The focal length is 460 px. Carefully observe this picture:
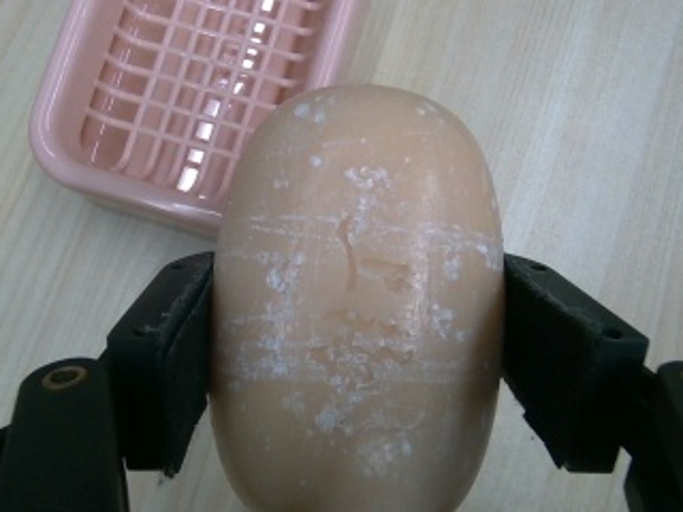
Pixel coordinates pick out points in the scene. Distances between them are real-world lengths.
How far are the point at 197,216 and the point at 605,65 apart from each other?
16.2cm

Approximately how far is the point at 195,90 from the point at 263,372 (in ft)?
0.387

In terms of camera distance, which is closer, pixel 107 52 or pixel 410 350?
pixel 410 350

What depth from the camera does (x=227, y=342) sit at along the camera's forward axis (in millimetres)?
80

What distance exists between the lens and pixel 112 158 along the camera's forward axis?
151mm

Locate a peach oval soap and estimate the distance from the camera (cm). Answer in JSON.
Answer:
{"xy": [357, 297], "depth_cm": 7.5}

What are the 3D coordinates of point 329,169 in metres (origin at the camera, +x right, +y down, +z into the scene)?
(-0.002, -0.015, 0.079)

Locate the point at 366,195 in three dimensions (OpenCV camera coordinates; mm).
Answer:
(4, -10, 78)

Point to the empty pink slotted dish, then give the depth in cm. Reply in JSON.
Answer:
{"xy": [180, 97], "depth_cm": 15.6}

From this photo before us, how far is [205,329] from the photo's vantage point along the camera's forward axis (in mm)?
83

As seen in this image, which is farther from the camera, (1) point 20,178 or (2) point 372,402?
(1) point 20,178

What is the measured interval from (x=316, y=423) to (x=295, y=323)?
0.053 ft

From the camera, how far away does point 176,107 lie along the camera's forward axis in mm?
155

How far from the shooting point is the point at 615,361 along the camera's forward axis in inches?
2.73

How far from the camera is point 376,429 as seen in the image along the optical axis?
7.3cm

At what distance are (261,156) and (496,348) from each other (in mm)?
55

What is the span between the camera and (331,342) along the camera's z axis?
0.074 metres

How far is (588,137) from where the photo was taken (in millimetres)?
178

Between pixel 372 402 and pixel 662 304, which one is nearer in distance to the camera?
pixel 372 402
